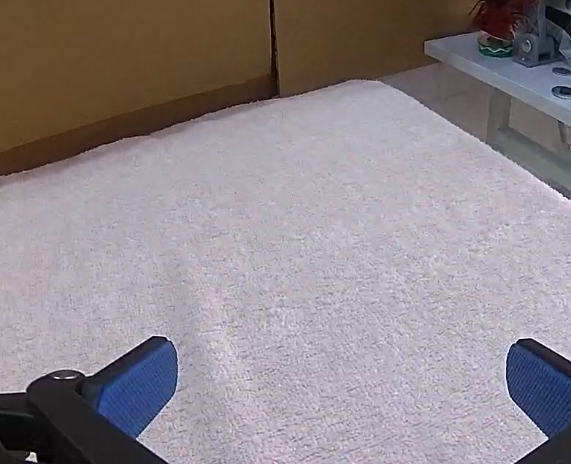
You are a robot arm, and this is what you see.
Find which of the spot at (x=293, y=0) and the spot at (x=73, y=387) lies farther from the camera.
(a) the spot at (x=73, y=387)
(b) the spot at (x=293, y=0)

b

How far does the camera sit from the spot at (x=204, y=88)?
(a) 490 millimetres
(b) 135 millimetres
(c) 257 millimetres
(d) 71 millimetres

a

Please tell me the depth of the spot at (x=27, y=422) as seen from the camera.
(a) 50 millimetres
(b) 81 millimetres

b

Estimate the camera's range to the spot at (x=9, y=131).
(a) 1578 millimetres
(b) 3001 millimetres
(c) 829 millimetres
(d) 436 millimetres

d

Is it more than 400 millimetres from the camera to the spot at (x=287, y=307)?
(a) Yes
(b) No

b

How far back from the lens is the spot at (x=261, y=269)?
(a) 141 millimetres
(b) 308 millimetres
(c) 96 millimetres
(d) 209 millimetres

b

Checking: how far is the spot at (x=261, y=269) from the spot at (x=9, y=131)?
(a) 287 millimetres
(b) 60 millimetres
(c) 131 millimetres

a

